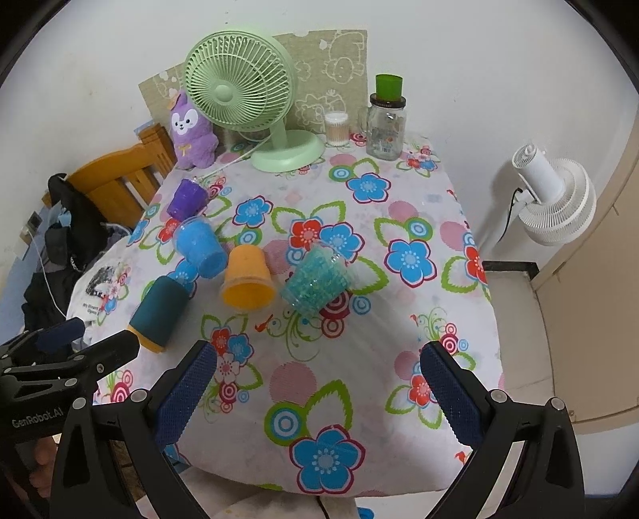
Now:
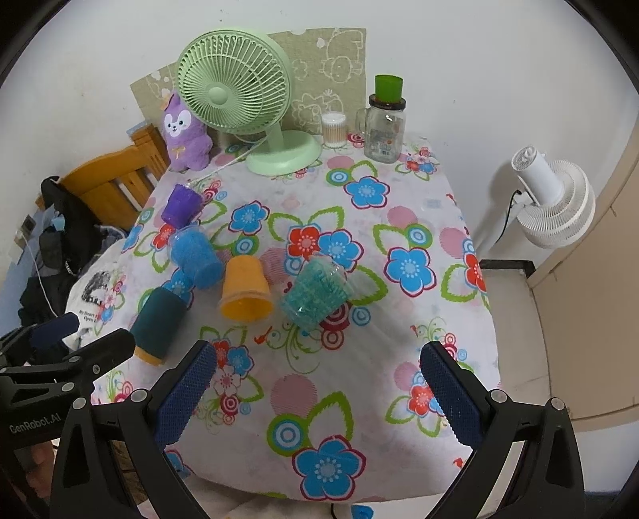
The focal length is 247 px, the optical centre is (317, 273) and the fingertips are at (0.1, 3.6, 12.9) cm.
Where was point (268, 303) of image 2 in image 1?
[270, 290]
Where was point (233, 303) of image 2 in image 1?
[235, 288]
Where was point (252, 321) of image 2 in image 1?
[253, 309]
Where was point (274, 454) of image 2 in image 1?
[271, 443]
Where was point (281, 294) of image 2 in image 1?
[282, 283]
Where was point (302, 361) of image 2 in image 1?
[302, 348]
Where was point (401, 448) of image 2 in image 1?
[401, 440]
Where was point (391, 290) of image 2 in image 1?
[391, 281]
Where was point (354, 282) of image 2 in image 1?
[354, 271]
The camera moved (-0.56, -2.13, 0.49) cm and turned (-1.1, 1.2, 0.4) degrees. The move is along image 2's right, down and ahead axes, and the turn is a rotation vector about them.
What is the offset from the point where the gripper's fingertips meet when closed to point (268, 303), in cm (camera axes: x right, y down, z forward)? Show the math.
In image 1: (270, 290)
Lens distortion: small
Without the rotation = (270, 290) rotated by (1.1, -1.2, -0.4) degrees = (265, 286)
Parallax in y = 286 - 303 = -17 px
Pixels from centre = 286 - 273 = 13 px
Depth = (focal length * move down - pixels from centre * move ahead) / parallax = (247 * (-2.13) - 13 * 0.49) / (-17) = (-526.11 - 6.37) / (-17) = -532.48 / (-17) = 31.3 cm
Right of the camera = (x - centre x) * depth / focal length = (268 - 317) * 31.3 / 247 = -6.2 cm
Down from the camera = (y - centre y) * depth / focal length = (303 - 273) * 31.3 / 247 = 3.8 cm
From the fingertips = (right, down, depth) - fingertips = (-6.2, 3.8, 31.3) - (0.1, 3.6, 12.9) = (-6.3, 0.2, 18.4) cm
Would the fingertips close on that exact spot? no
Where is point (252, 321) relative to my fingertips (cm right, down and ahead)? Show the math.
In image 1: (253, 309)
Lens distortion: too large to triangulate
Estimated depth ~ 32.9 cm
Right of the camera ~ -9.0 cm
Down from the camera ~ 6.7 cm
From the fingertips = (right, down, depth) - fingertips = (-9.0, 6.7, 32.9) - (0.1, 3.6, 12.9) = (-9.1, 3.1, 20.0) cm
Would the fingertips close on that exact spot? no
